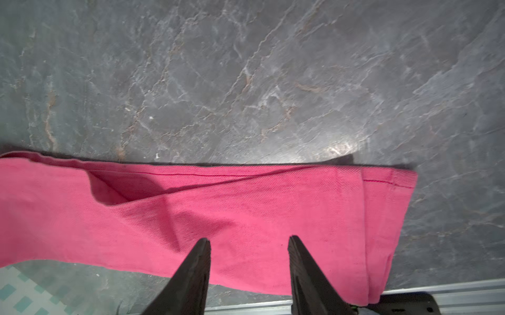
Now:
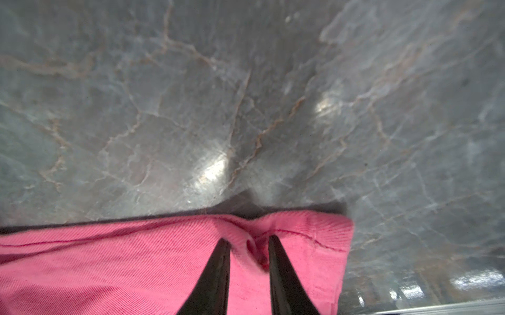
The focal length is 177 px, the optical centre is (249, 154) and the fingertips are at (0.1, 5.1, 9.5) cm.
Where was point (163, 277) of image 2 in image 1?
[287, 208]
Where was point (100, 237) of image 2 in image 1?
[264, 174]
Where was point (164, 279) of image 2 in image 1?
[286, 210]
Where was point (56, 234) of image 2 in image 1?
[233, 170]
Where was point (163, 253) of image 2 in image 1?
[297, 187]
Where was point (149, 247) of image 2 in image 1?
[290, 181]
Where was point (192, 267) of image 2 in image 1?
[307, 201]
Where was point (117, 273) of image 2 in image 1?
[261, 200]
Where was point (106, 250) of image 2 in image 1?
[263, 182]
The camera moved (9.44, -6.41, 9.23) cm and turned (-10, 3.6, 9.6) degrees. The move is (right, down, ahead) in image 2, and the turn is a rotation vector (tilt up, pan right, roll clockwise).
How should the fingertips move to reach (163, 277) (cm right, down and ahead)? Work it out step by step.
Same point in image 1: (287, 208)
Lens distortion: small
With the camera's turn undone = (287, 208) rotated by (10, -3.6, -9.6) degrees = (280, 170)
Shift in x = 280 - 163 = 117 px
Pixels from centre = 280 - 249 = 31 px
Depth = (focal length × move right - pixels from centre × move ahead) / shift = (177 × 9.44 - 31 × 9.23) / 117 = (1670.88 - 286.13) / 117 = 1384.75 / 117 = 11.8 cm
Right of the camera ≈ -5.7 cm
Down from the camera ≈ 7.7 cm
Offset = (right, down, depth) - fingertips = (-5.7, 7.7, 11.8) - (0.1, 5.1, 9.5) = (-5.8, 2.6, 2.3) cm
Between the fingers? no
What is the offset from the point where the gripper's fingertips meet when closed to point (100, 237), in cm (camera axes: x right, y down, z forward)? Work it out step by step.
Same point in image 1: (264, 174)
Lens distortion: small
With the camera's turn undone = (264, 174) rotated by (10, -3.6, -9.6) degrees = (253, 141)
Shift in x = 253 - 100 = 153 px
Pixels from centre = 253 - 249 = 4 px
Depth = (focal length × move right - pixels from centre × move ahead) / shift = (177 × 9.44 - 4 × 9.23) / 153 = (1670.88 - 36.92) / 153 = 1633.96 / 153 = 10.7 cm
Right of the camera ≈ -9.0 cm
Down from the camera ≈ 4.8 cm
Offset = (right, down, depth) - fingertips = (-9.0, 4.8, 10.7) - (0.1, 5.1, 9.5) = (-9.1, -0.3, 1.2) cm
Between the fingers? no
